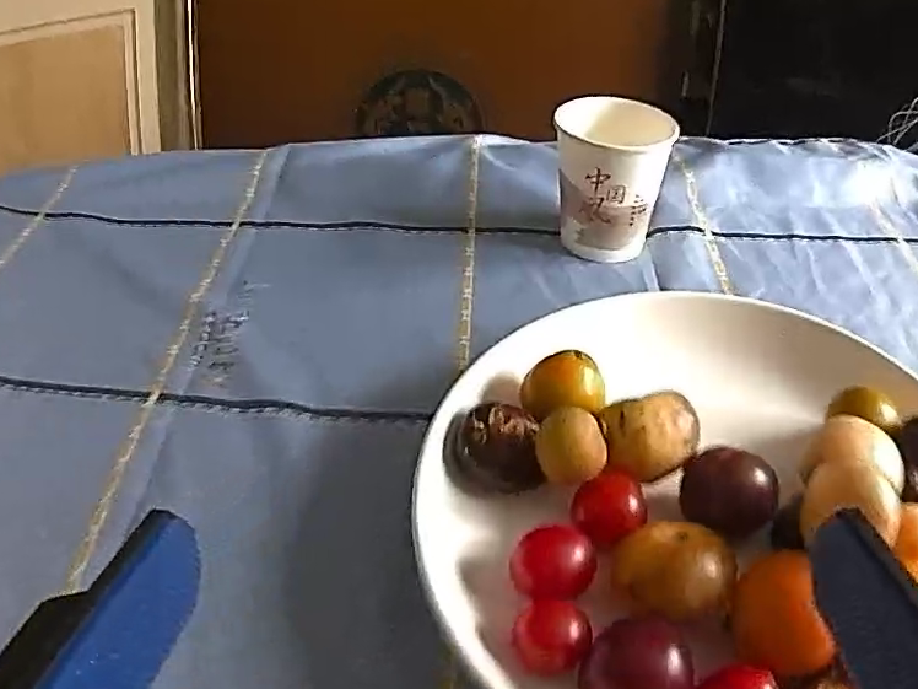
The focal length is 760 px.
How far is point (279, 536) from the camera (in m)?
0.30
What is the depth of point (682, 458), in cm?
29.6
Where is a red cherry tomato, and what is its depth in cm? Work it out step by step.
Location: (551, 561)
Edges: (509, 561), (595, 561)
Size in pixels = 595 - 509 = 86 px
Actual size ~ 3.1 cm
Distance from the camera = focal length * actual size / size in pixels = 760 * 3.1 / 86 = 27.4 cm
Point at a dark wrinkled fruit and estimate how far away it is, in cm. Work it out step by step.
Location: (490, 445)
Edges: (489, 403), (498, 494)
Size in pixels = sqrt((498 - 489)**2 + (494 - 403)**2) = 91 px
Actual size ~ 3.7 cm
Distance from the camera = focal length * actual size / size in pixels = 760 * 3.7 / 91 = 30.9 cm
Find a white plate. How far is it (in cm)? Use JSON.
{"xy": [756, 367], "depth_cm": 37.2}
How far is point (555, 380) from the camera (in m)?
0.32
